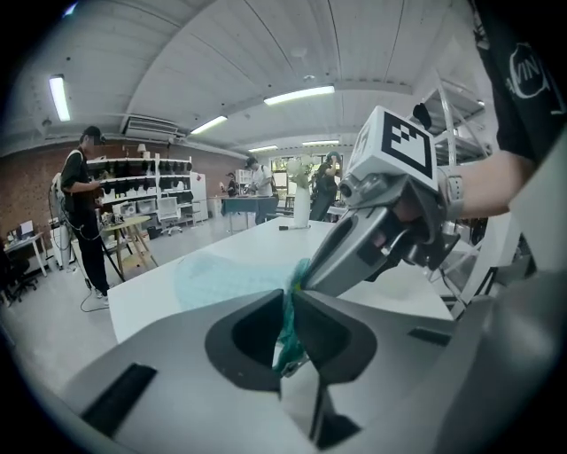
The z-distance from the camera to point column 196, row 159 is 11.8 feet.
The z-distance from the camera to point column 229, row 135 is 12.4 feet.
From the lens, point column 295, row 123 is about 11.1 feet away.
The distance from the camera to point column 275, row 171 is 15.5 feet.
